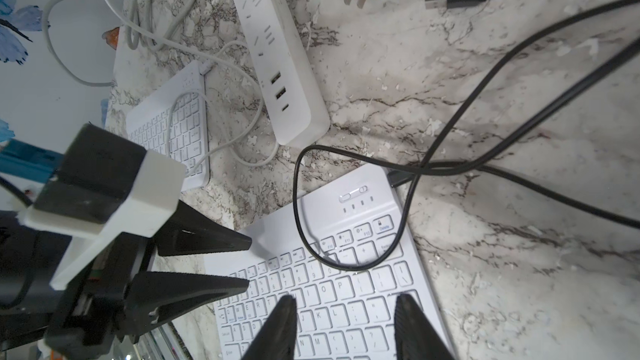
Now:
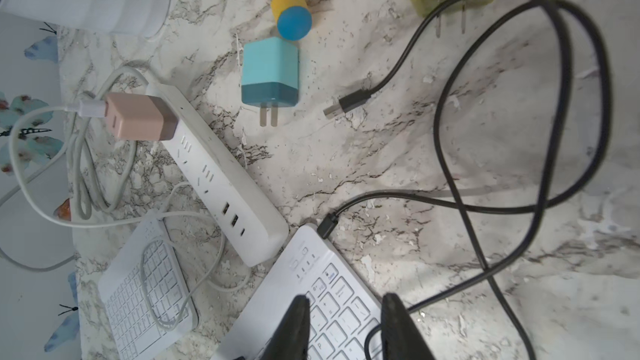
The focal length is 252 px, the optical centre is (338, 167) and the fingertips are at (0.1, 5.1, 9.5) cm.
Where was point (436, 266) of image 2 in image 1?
[475, 218]
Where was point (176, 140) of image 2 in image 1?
out of view
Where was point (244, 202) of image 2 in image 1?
[297, 77]
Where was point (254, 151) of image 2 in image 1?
[322, 33]
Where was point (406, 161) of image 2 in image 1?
[495, 99]
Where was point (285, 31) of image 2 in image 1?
out of view
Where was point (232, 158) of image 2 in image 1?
[296, 33]
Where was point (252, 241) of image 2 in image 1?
[291, 120]
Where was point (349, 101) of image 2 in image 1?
out of view
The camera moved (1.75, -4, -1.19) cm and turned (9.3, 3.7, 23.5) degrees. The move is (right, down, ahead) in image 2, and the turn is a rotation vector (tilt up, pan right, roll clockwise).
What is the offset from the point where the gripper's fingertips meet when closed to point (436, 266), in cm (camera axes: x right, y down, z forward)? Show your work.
Same point in image 1: (475, 218)
Lens distortion: small
With the camera's turn undone = (475, 218) rotated by (-9.3, -3.7, -23.5) degrees = (475, 202)
Shift in y = 202 - 266 = -64 px
Pixels from centre = 202 - 167 = 35 px
Depth = (focal length * move down - pixels from centre * move ahead) / shift = (252 * (-4) - 35 * (-1.19)) / (-64) = (-1008 - (-41.65)) / (-64) = -966.35 / (-64) = 15.1 cm
Right of the camera: about 5.9 cm
Down from the camera: about 5.5 cm
From the fingertips = (right, down, depth) - fingertips = (5.9, 5.5, 15.1) - (0.1, 5.1, 9.5) = (5.8, 0.4, 5.6) cm
Is that point where the fingertips would close? no
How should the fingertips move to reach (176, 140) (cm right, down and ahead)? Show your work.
Same point in image 1: out of view, so can't triangulate
Estimated depth: about 25.5 cm
Right of the camera: about -16.4 cm
Down from the camera: about -2.5 cm
From the fingertips = (right, down, depth) - fingertips = (-16.4, -2.5, 25.5) - (0.1, 5.1, 9.5) = (-16.5, -7.6, 16.0) cm
Is that point where the fingertips would close? no
